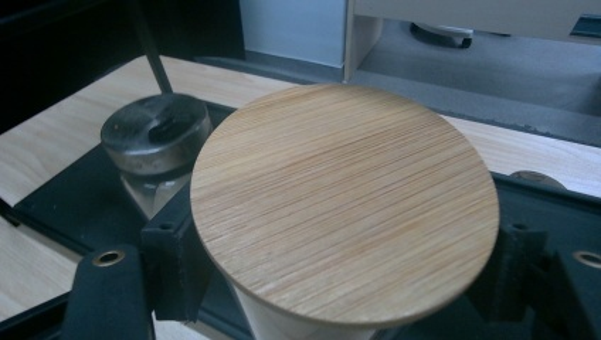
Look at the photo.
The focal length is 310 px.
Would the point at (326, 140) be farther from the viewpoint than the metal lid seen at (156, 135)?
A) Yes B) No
B
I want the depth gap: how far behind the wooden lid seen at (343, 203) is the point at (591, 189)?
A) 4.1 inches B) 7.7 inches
B
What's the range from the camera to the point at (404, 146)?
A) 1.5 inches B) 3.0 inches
B
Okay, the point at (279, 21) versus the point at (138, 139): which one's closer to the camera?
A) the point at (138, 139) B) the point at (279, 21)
A
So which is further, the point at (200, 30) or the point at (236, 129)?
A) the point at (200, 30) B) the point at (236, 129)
A
